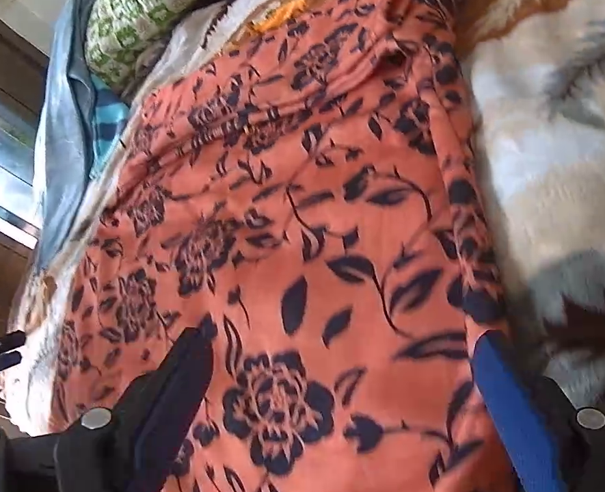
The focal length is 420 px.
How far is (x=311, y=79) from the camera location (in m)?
0.333

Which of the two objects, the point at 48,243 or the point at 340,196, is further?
the point at 48,243

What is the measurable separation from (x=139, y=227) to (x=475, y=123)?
1.159 ft

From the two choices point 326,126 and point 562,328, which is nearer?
point 562,328

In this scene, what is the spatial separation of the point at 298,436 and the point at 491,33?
28.8 centimetres

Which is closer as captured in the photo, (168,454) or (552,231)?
(168,454)

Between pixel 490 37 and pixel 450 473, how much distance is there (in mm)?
270

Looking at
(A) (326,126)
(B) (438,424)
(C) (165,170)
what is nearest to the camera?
(B) (438,424)

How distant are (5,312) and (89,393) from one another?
90.6cm

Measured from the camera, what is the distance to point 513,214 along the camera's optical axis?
16.2cm

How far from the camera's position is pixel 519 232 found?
0.158 meters

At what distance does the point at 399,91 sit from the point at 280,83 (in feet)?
0.390

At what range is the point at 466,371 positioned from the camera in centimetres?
16.2

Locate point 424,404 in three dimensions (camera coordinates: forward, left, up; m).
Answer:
(0.167, -0.051, -0.069)

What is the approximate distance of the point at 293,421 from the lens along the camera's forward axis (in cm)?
20.8

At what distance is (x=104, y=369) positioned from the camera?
355 millimetres

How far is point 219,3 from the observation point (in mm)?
630

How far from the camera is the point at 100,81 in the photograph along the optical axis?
686 millimetres

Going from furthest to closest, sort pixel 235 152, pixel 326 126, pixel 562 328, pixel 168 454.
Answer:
pixel 235 152
pixel 326 126
pixel 562 328
pixel 168 454

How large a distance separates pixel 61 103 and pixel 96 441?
0.813 m

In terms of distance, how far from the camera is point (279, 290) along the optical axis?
25.0 cm

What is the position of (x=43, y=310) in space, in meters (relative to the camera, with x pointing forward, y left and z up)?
(0.556, 0.402, -0.105)

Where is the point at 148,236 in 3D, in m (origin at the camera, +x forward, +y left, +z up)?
(0.406, 0.156, 0.008)
